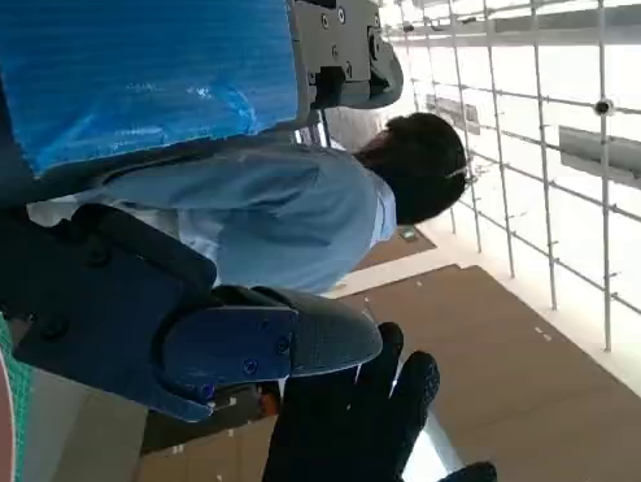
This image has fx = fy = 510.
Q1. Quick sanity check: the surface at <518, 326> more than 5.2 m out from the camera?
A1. No.

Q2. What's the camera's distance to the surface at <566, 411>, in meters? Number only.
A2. 2.58

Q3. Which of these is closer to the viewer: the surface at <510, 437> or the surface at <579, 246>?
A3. surface at <510, 437>

